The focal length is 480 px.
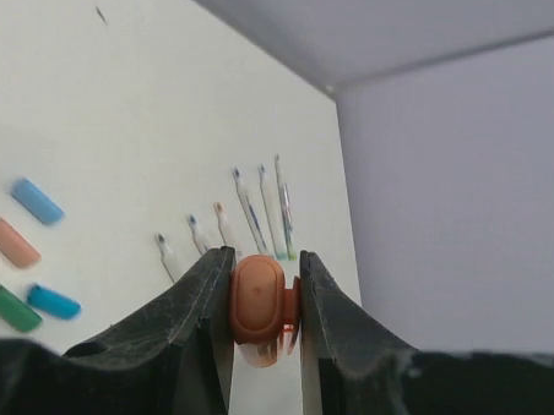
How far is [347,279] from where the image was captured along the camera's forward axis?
2.601ft

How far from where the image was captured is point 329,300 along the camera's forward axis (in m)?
0.097

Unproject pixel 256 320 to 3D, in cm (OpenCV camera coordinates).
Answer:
(-0.4, 2.4, 10.4)

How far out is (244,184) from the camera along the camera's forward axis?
51.4 cm

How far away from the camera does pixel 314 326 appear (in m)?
0.089

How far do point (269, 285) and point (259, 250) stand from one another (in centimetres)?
41.9

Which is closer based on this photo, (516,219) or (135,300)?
(135,300)

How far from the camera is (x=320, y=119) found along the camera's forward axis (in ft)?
2.572

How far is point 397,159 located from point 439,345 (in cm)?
33.7

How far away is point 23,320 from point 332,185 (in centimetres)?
59.0

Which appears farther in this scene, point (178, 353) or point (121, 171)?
point (121, 171)

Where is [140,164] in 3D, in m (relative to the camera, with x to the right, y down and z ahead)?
(-0.107, -0.034, 0.376)

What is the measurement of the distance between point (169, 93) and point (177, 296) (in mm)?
353

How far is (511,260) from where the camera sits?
78.1 cm

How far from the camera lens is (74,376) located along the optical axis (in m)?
0.033

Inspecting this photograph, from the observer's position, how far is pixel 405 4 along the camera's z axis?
644 mm

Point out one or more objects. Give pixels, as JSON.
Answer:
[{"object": "orange pen cap", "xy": [259, 302]}]

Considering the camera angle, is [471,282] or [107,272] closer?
[107,272]
